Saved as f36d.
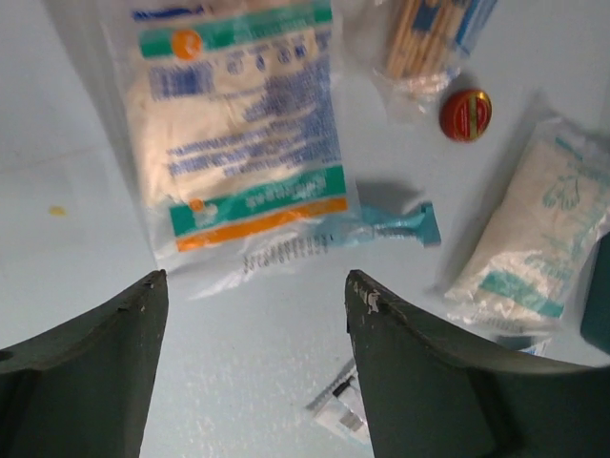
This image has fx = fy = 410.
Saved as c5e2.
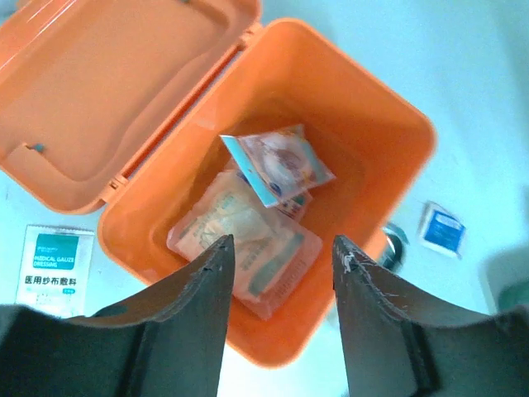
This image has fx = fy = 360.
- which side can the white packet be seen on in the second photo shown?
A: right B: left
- B: left
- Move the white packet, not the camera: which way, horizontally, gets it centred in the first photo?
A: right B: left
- B: left
